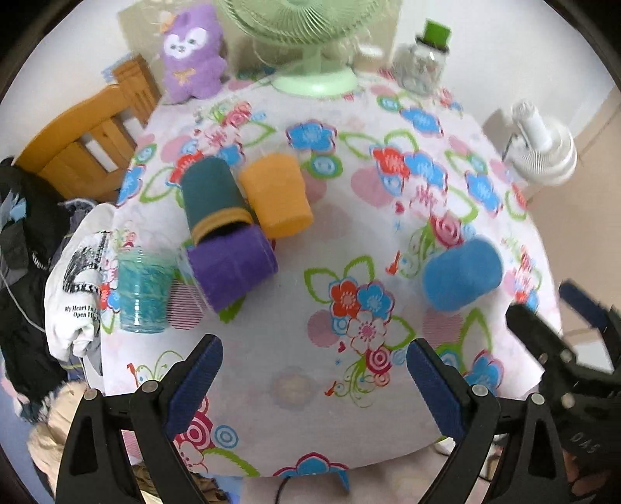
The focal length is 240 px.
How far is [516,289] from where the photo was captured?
9.92 inches

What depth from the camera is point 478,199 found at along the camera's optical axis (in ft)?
0.962

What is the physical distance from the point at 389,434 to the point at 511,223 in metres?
0.361

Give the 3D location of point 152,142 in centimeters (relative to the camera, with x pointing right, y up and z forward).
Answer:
(-29.4, 23.5, 31.6)

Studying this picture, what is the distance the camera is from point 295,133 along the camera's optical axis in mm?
316

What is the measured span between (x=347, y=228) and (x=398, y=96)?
0.350 metres

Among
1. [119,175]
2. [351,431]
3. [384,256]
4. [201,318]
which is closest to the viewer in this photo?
[351,431]

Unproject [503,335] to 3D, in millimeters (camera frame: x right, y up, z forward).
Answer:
(255, -87, 232)

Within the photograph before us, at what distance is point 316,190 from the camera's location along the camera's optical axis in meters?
0.283

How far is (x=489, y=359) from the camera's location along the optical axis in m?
0.223

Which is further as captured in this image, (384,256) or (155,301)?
(384,256)

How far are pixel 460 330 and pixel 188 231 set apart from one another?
13.70 inches

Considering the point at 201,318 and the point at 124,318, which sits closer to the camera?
the point at 124,318

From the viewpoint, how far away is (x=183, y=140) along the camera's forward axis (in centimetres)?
31.4

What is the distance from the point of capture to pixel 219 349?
110 millimetres

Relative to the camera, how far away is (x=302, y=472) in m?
0.184

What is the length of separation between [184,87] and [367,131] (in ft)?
1.198

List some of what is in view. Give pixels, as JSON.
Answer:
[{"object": "clear teal cup", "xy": [143, 291]}]
